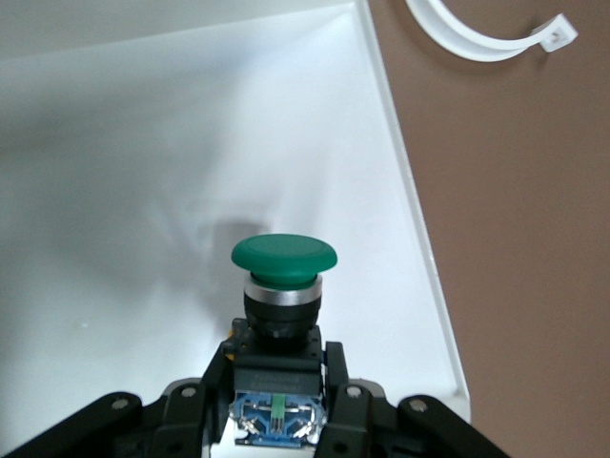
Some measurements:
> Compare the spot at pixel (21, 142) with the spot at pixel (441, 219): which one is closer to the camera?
spot at pixel (21, 142)
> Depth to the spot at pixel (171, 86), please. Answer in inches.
8
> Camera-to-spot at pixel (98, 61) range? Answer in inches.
7
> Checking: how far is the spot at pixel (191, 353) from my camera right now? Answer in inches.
8
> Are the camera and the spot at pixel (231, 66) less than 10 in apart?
yes
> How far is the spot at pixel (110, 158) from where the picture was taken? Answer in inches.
7
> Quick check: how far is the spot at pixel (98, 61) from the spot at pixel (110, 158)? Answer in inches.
2
